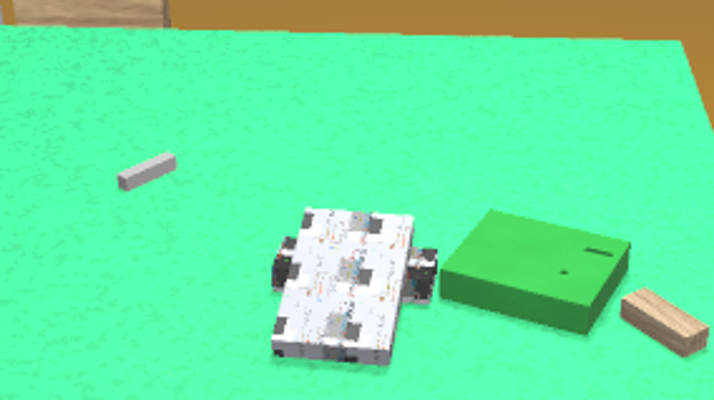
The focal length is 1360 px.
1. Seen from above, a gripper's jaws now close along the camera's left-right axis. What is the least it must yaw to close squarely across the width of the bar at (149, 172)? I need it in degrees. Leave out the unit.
43
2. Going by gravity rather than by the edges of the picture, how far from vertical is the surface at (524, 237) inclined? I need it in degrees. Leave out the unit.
90
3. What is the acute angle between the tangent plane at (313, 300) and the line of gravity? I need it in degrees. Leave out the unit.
76
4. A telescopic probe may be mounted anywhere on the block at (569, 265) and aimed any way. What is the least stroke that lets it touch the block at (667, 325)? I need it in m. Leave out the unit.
0.015
